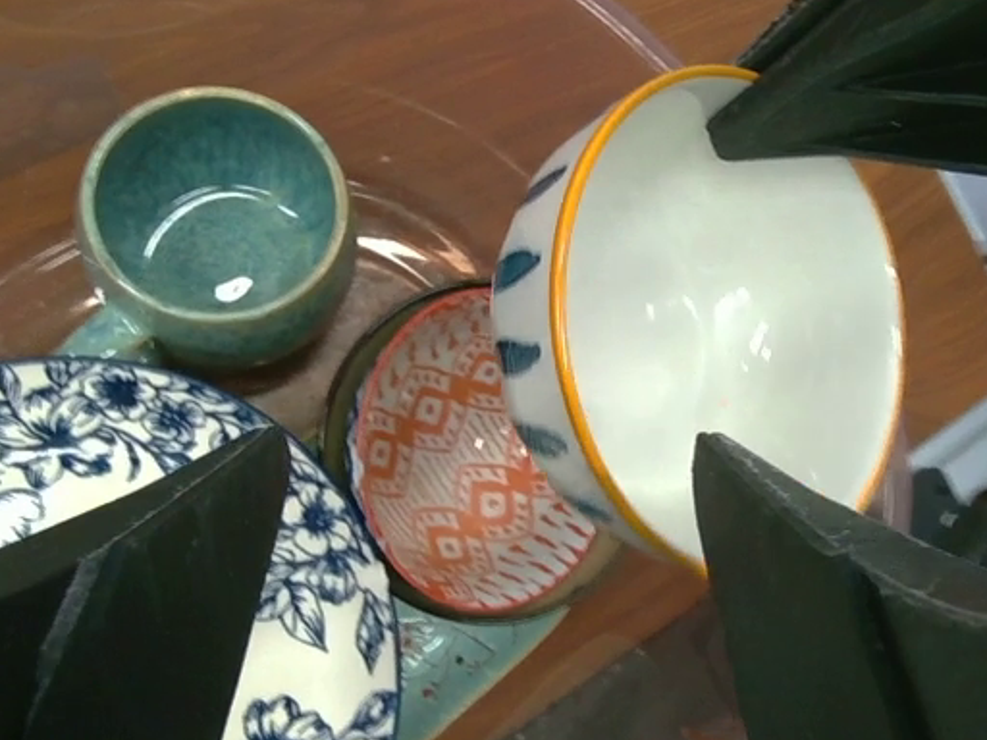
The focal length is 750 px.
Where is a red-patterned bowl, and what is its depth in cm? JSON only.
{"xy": [467, 519], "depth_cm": 31.5}
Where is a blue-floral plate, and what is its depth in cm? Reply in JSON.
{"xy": [22, 446], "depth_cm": 25.0}
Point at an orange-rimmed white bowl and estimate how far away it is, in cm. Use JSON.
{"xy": [685, 291], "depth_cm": 20.4}
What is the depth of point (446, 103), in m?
0.356
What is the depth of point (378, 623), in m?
0.257
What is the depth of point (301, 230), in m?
0.352
